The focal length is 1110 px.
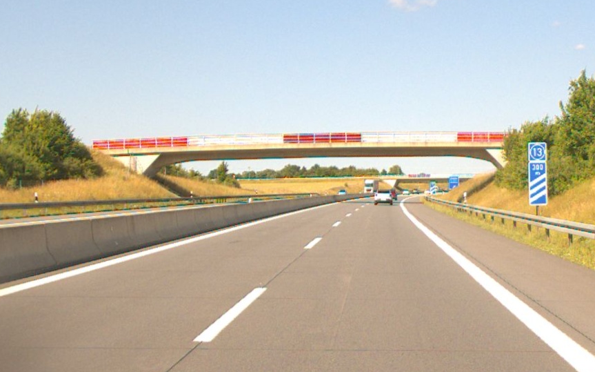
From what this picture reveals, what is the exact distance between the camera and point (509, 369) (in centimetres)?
934

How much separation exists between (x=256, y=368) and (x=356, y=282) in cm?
868

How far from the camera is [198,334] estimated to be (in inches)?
460

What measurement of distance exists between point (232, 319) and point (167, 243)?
16688mm

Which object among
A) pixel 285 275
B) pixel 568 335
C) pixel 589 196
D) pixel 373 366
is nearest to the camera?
pixel 373 366

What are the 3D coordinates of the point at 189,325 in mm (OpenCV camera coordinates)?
(-1191, 1477, 12574)

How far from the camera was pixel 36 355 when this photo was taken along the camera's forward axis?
1035 centimetres

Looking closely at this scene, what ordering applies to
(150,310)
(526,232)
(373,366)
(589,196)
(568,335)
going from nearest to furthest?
1. (373,366)
2. (568,335)
3. (150,310)
4. (526,232)
5. (589,196)

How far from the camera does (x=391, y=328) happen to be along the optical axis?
12345 millimetres

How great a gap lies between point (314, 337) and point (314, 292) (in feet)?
16.0

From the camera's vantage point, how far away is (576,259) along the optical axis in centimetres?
2425

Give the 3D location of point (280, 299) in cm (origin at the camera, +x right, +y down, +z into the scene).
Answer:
(-23, 148, 1529)

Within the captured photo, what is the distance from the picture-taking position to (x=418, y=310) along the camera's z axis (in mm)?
13912

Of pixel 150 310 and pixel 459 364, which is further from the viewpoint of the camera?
pixel 150 310

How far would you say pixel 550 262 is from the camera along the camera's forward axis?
76.3ft

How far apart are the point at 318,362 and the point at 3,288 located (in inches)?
333

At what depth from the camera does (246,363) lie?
9.91 metres

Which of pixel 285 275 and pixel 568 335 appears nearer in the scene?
pixel 568 335

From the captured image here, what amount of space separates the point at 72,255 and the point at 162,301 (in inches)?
335

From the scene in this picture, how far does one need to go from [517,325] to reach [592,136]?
55738 mm

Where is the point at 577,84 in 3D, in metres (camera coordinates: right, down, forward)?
(17.11, -5.93, 66.96)

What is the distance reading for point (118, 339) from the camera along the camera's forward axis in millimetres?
11337

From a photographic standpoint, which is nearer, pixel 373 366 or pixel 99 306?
pixel 373 366
